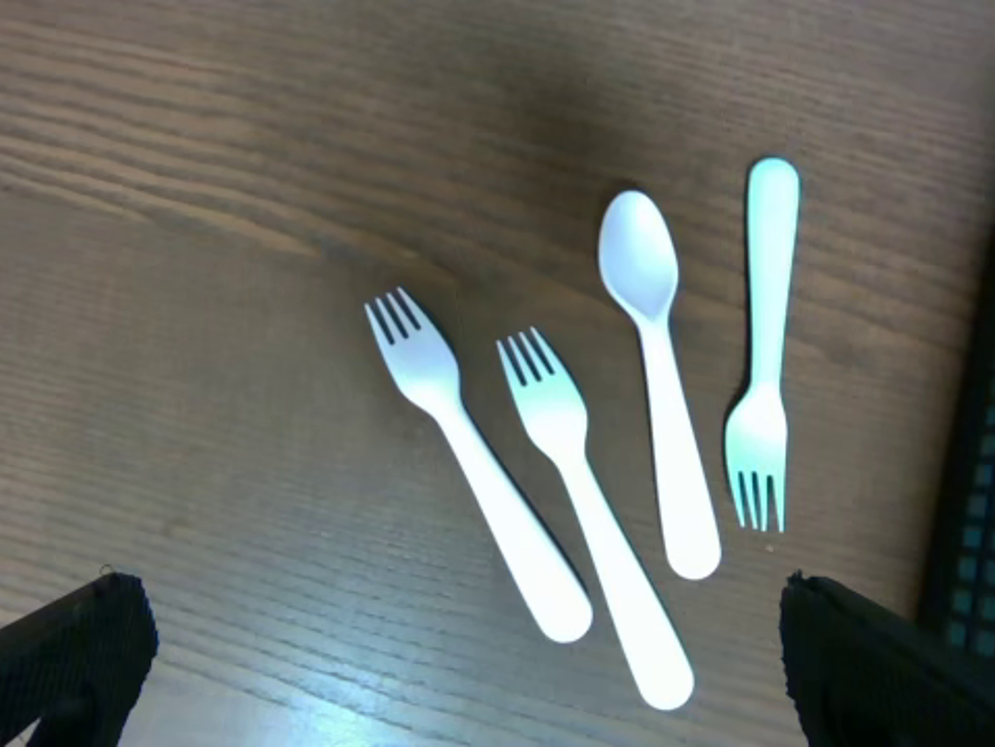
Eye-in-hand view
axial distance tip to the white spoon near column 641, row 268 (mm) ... 211
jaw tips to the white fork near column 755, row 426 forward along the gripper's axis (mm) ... 170
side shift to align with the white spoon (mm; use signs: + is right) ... 80
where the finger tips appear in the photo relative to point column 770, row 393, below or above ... below
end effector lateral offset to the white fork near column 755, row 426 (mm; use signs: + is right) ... 124
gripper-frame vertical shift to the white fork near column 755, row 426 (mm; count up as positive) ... -70
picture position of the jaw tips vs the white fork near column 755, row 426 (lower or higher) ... lower
